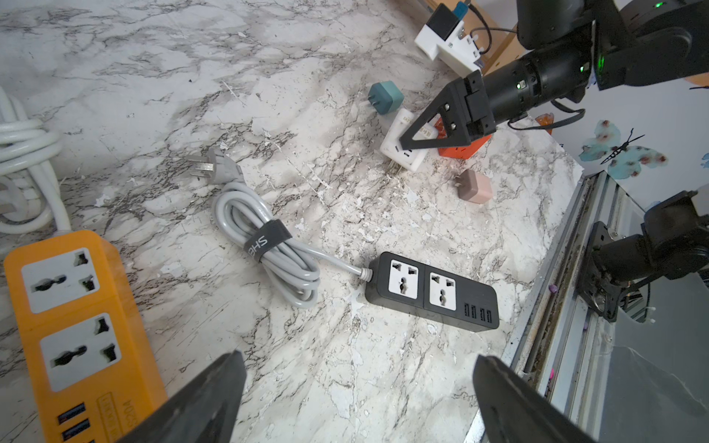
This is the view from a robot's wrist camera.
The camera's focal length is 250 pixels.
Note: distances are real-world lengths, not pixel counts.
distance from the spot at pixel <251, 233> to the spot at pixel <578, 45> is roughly 0.359 metres
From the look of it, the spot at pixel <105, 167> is 0.241 metres from the camera.
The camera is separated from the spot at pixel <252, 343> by 0.225 metres.
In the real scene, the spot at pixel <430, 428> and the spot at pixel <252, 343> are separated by 0.191 metres, point to point.
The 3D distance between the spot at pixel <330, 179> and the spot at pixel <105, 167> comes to 0.226 metres.
